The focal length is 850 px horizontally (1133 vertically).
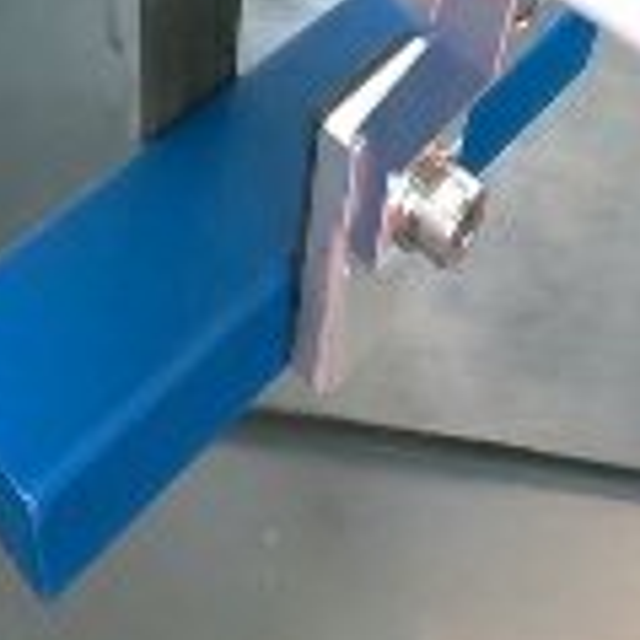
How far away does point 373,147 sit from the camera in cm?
12.2

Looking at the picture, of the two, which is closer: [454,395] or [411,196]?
[411,196]

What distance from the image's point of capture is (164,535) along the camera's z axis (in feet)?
1.061

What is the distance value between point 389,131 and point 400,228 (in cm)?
1.1

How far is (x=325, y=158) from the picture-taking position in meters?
0.123

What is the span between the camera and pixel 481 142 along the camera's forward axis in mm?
187

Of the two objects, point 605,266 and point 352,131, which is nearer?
point 352,131

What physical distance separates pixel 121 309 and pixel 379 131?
44 mm

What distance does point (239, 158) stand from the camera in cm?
15.5

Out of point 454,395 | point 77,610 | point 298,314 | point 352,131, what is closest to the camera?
point 352,131

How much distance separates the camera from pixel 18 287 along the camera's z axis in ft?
0.428

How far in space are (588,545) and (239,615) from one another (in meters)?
0.146

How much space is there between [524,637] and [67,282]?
0.806 ft

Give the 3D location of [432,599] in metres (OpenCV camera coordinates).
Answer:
(0.043, 0.081, 0.329)

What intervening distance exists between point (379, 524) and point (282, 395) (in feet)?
0.186

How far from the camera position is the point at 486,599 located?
33.3 cm

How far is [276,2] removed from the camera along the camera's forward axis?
35.1cm

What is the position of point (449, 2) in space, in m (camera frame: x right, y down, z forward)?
(0.017, -0.031, 0.118)

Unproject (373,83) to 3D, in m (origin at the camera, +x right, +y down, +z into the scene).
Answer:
(0.007, -0.025, 0.123)

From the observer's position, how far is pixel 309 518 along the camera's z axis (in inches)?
13.35

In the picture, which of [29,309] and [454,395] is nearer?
[29,309]

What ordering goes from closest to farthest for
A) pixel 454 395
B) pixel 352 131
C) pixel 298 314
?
1. pixel 352 131
2. pixel 298 314
3. pixel 454 395
